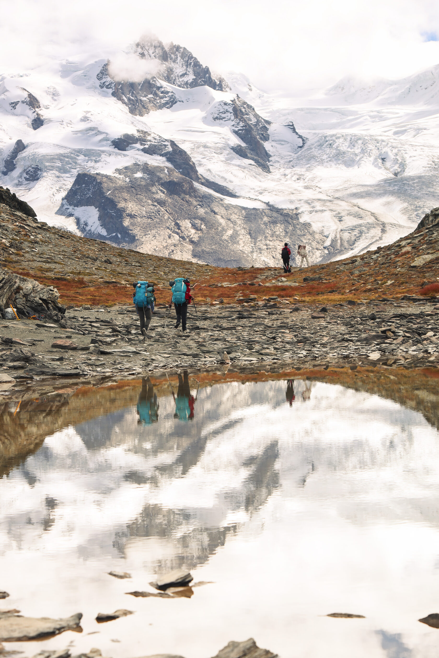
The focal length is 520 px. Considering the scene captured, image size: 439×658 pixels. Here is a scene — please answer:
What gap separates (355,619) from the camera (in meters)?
3.65

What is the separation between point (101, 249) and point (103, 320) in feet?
174

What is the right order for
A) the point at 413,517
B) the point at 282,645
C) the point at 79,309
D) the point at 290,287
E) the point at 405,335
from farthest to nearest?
1. the point at 290,287
2. the point at 79,309
3. the point at 405,335
4. the point at 413,517
5. the point at 282,645

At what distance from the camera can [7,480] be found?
644cm

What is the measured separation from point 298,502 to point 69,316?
22704 millimetres

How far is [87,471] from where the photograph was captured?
264 inches

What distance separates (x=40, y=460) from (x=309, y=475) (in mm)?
3648

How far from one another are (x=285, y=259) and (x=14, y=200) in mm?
47355

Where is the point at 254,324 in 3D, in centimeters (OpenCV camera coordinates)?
(177, -25, 2672)

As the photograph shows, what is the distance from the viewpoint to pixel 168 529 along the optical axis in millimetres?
5000

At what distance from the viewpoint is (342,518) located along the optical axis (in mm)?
5137

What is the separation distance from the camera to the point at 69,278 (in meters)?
51.6

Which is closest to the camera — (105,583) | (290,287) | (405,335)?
(105,583)

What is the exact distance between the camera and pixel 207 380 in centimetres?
1431

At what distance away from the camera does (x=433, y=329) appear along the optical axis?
21.3m

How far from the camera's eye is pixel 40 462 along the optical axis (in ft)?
23.3

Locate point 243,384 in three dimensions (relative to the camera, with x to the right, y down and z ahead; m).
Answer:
(0.62, 1.42, 13.33)

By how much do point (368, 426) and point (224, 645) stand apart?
5.69 m

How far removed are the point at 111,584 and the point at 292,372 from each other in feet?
37.9

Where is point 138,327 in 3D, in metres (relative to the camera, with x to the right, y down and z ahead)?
(-3.91, -0.09, 25.12)

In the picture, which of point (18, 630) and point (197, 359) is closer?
point (18, 630)

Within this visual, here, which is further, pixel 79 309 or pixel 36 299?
pixel 79 309

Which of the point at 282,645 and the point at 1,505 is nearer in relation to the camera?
the point at 282,645
